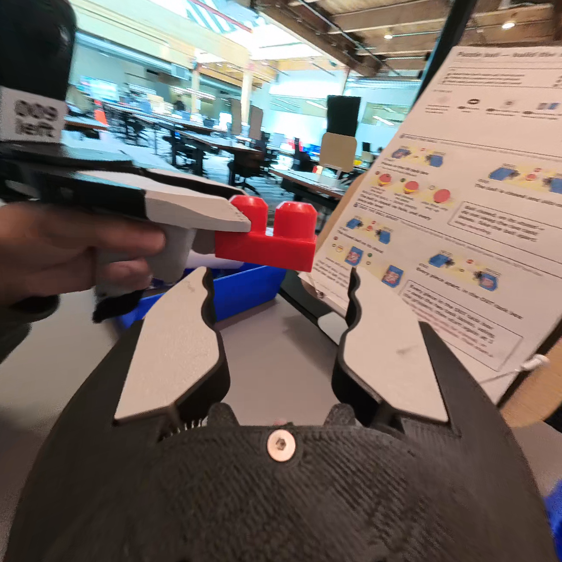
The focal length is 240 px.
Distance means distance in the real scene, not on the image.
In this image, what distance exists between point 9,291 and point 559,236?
1.607ft

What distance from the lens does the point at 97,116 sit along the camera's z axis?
408.0 centimetres

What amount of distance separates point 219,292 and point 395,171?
0.330 meters

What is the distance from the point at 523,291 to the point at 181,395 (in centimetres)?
35.2

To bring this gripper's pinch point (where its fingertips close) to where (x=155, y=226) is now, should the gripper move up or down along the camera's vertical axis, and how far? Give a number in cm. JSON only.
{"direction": "up", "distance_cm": 2.3}

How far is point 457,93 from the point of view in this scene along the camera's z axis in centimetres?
34.9

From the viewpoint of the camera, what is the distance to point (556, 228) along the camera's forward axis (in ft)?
0.836

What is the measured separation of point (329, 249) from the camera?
390mm

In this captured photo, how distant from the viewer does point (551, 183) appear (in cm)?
26.6

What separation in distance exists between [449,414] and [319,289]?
1.037 feet

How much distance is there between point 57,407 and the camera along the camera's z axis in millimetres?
260

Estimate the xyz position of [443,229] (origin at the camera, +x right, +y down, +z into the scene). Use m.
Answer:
(0.214, -0.068, 0.311)

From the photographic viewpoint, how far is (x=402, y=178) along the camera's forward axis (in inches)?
13.89

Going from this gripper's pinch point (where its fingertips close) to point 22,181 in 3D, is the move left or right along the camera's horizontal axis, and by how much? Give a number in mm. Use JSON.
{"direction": "left", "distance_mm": 129}

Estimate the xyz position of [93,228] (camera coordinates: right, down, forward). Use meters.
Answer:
(-0.104, -0.029, 0.131)

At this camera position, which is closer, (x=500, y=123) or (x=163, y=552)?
(x=163, y=552)

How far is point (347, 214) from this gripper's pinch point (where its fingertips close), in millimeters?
285

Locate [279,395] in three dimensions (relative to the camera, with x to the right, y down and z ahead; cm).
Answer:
(-0.3, 15.9, 32.8)

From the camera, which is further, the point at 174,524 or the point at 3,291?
the point at 3,291

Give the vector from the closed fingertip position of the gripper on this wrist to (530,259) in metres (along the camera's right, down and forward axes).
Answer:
(0.276, -0.016, 0.116)

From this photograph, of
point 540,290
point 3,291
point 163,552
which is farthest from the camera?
point 540,290

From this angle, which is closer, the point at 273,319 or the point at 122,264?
the point at 122,264

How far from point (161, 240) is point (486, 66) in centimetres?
50.8

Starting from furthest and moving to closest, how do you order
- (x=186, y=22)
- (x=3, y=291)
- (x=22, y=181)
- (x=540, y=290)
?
(x=186, y=22), (x=540, y=290), (x=3, y=291), (x=22, y=181)

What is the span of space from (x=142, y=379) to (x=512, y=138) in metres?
0.454

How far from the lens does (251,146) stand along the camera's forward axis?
11.498 ft

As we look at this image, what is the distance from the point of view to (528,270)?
0.852 ft
